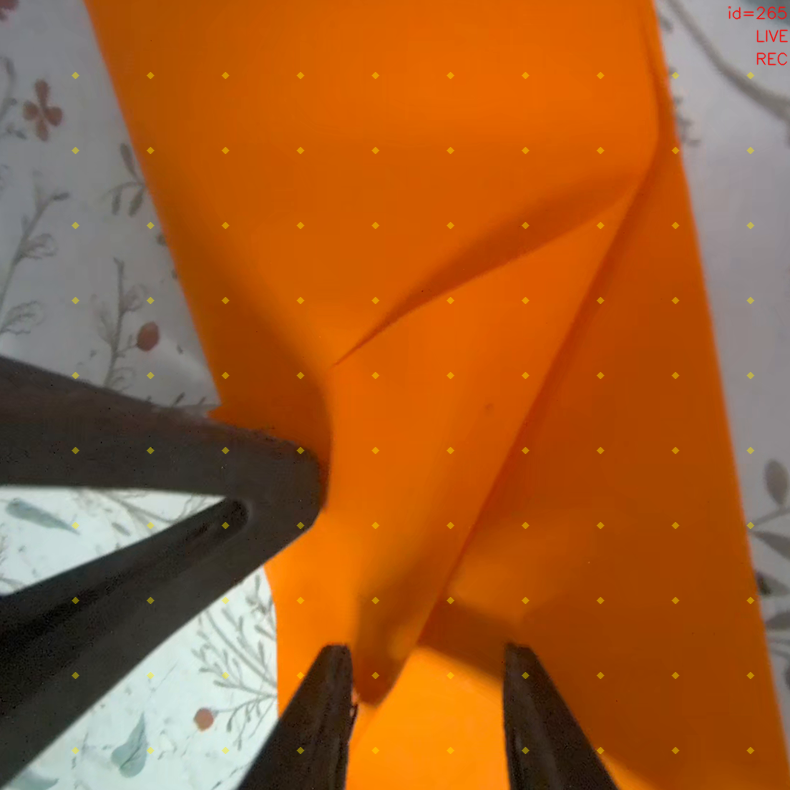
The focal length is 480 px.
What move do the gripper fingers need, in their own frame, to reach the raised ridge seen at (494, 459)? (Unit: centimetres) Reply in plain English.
1.4 centimetres to the right, 3.7 centimetres up and 1.6 centimetres forward in the gripper frame.
